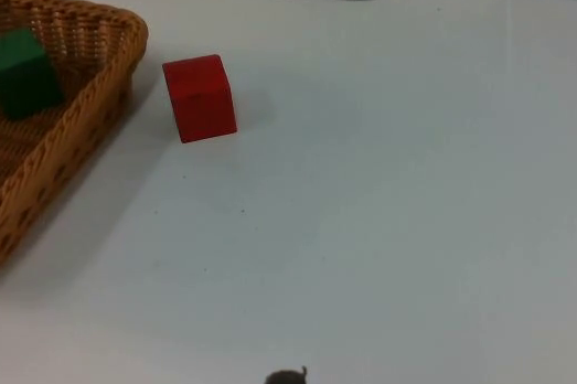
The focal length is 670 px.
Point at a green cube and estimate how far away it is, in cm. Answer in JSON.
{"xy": [20, 72], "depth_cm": 55.2}
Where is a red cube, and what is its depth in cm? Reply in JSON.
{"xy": [196, 82], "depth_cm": 55.1}
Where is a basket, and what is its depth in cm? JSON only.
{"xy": [93, 43], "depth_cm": 60.5}
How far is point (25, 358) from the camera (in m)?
0.447
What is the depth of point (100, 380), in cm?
43.6
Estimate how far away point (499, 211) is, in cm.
52.6
